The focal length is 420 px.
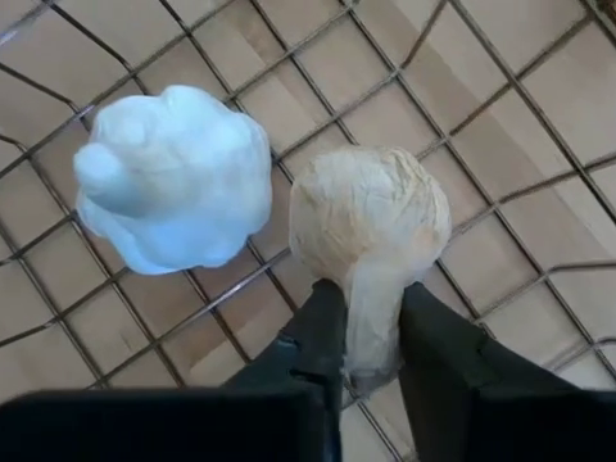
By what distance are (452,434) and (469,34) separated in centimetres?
13.4

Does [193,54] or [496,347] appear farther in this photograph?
[193,54]

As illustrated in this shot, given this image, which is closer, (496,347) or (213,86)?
(496,347)

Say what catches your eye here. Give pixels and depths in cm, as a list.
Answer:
- white garlic bulb [172, 173]: 11.4 cm
- tan garlic bulb [370, 220]: 10.3 cm

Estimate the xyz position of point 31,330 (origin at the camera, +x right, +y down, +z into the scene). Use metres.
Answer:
(-0.108, 0.039, 0.168)

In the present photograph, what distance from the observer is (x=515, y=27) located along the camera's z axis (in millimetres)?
143

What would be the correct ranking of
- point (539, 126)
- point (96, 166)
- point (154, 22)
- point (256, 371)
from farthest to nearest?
point (154, 22) → point (539, 126) → point (96, 166) → point (256, 371)

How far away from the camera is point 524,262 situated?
0.144 meters

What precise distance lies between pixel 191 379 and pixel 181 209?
0.076 m

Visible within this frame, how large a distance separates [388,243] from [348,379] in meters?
0.033

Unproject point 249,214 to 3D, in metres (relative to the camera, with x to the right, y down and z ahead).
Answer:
(-0.018, -0.005, 0.130)

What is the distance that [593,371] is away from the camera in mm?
140

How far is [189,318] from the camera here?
161 mm

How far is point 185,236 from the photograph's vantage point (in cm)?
12.4

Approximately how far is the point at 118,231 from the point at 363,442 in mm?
112

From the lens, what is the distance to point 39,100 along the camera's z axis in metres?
0.169

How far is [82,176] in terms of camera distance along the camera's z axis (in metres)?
0.111

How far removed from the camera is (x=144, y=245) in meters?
0.127
